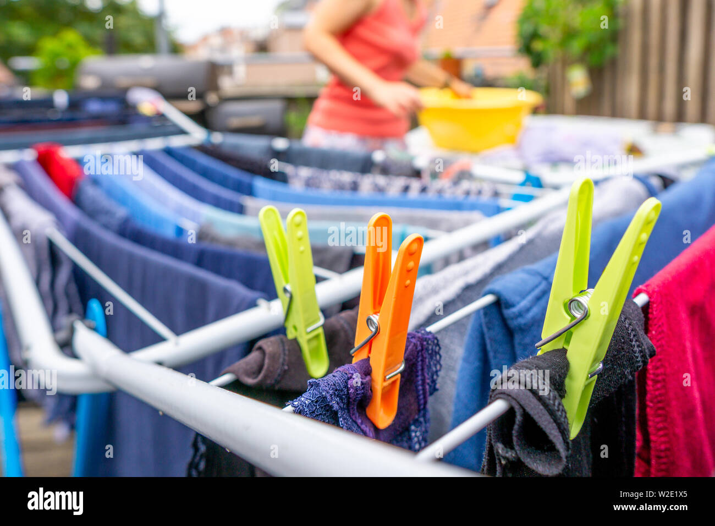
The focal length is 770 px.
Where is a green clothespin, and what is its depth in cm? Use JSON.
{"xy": [586, 305], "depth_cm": 25.2}
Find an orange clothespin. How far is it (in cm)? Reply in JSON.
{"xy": [385, 314], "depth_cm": 25.2}
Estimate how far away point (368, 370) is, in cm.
26.3
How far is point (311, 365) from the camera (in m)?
0.292
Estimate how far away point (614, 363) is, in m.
0.267
